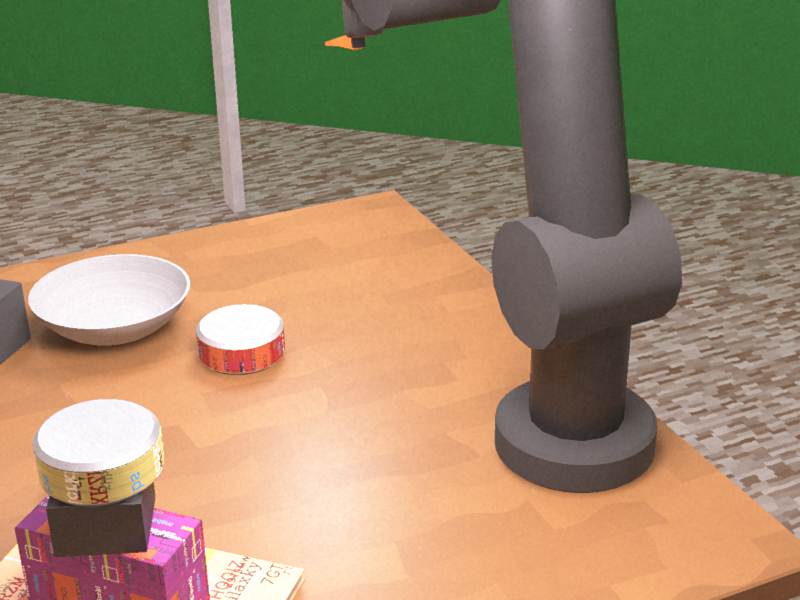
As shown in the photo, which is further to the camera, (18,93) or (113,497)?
(18,93)

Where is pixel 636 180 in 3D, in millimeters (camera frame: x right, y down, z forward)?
(726, -367, 4035)

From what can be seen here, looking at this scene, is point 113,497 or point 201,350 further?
point 201,350

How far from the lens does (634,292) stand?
3.371 ft

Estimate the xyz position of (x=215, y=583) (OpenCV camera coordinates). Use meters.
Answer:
(-0.138, 0.212, 0.981)

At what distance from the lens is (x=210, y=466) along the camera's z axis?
1130 mm

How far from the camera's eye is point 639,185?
13.126ft

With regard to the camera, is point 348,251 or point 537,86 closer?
point 537,86

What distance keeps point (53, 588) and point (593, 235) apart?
1.570 feet

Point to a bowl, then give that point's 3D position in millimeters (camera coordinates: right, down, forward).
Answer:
(110,298), at (-305, -2, 1385)

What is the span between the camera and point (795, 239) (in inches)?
144.02

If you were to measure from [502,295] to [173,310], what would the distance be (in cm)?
37.7

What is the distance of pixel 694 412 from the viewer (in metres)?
2.899

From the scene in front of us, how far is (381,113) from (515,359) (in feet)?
10.433

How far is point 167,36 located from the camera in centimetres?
449.6

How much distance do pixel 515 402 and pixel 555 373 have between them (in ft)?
0.276

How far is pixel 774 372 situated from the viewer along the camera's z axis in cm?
304.2

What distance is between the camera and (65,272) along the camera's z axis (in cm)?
137.3
